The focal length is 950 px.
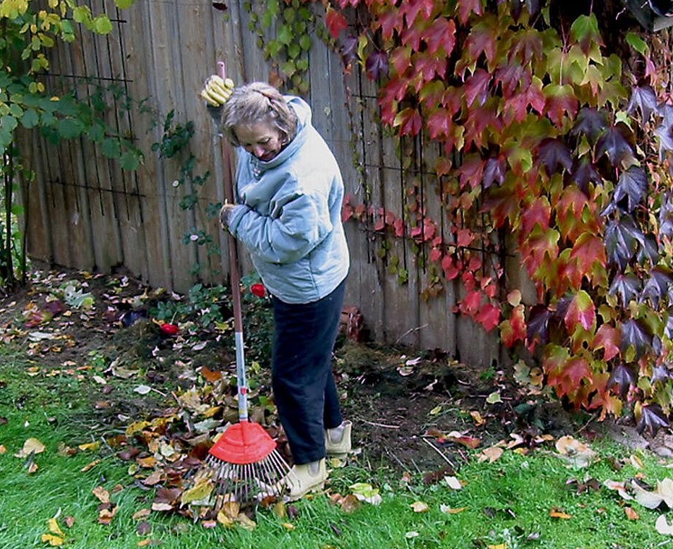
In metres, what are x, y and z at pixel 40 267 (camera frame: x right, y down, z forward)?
(-2.23, -0.05, 7.18)

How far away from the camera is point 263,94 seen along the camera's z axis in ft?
11.2

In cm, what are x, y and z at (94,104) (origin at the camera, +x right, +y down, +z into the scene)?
(-155, -108, 610)

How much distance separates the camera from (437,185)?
467cm

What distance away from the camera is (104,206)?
21.6 feet

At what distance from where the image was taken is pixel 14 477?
13.2ft

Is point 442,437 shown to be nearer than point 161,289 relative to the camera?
Yes

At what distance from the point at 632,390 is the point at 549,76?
1419 mm

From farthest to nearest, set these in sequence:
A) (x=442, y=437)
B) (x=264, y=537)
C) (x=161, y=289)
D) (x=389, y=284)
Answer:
(x=161, y=289) > (x=389, y=284) > (x=442, y=437) > (x=264, y=537)

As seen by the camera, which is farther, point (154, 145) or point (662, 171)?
point (154, 145)

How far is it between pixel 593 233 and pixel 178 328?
2659mm

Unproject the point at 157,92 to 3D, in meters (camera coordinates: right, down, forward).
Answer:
(-1.12, -1.13, 5.98)

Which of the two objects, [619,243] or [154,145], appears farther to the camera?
[154,145]

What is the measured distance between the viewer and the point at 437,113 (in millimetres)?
4321

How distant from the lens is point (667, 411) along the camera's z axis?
14.3ft

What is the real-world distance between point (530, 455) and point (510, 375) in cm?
63

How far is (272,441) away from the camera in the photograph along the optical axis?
3866 mm

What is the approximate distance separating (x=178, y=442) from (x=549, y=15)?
95.5 inches

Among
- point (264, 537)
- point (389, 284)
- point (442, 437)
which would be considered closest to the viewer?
point (264, 537)

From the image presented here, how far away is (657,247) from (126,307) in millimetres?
3457

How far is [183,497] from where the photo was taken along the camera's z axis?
149 inches

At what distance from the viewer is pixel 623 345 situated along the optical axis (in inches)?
160

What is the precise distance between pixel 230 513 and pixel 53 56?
13.2 feet
